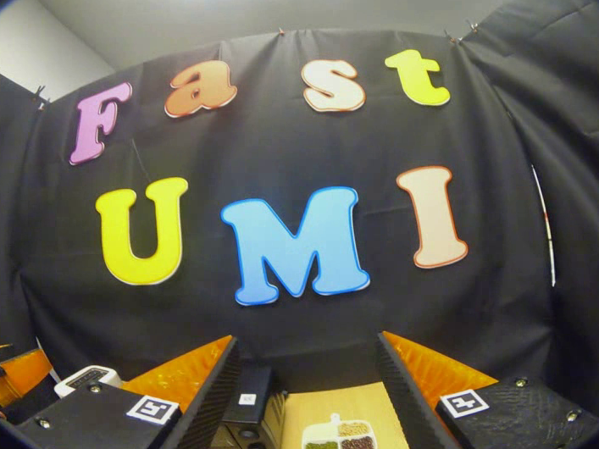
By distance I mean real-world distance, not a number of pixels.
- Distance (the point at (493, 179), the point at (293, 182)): 55 cm
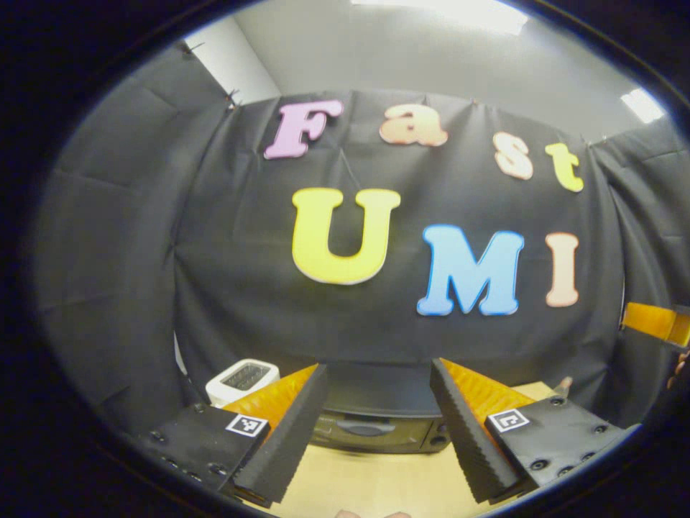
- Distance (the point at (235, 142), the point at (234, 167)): 17 cm
